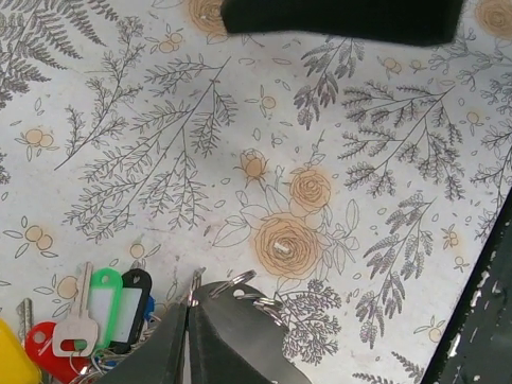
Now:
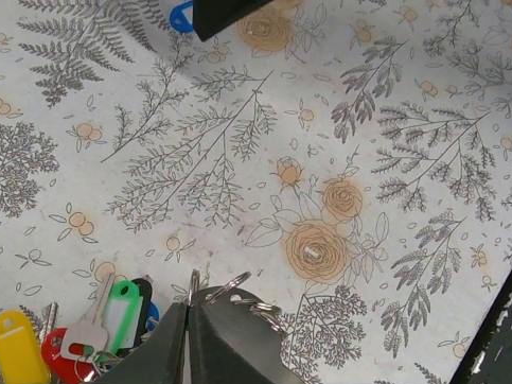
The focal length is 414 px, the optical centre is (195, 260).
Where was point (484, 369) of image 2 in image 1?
[461, 352]
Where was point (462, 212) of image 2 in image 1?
[432, 193]
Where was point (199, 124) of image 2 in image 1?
[156, 121]
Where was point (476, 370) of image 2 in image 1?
[452, 354]
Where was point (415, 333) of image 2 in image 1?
[390, 322]
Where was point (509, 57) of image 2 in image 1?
[471, 27]
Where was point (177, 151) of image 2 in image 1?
[135, 151]
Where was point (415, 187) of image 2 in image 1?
[383, 170]
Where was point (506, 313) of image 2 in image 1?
[479, 293]
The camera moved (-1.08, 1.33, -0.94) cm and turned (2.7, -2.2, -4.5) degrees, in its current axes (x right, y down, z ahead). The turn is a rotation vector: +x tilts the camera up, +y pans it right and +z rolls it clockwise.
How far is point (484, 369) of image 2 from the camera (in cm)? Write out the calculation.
In image 1: (461, 352)
Lens distortion: too large to triangulate
Depth by eye ≈ 24.2 cm
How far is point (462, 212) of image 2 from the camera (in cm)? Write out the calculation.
In image 1: (432, 193)
Lens distortion: small
With the camera's turn undone = (432, 193) rotated by (-2.7, 2.2, 4.5) degrees = (456, 231)
Parallax in y = 231 - 212 = 19 px
Pixels from centre = 231 - 260 = -29 px
Depth = (focal length × move down - pixels from centre × move ahead) / parallax = (414 × 1.33 - (-29) × (-0.94)) / 19 = (550.62 - 27.26) / 19 = 523.36 / 19 = 27.5 cm
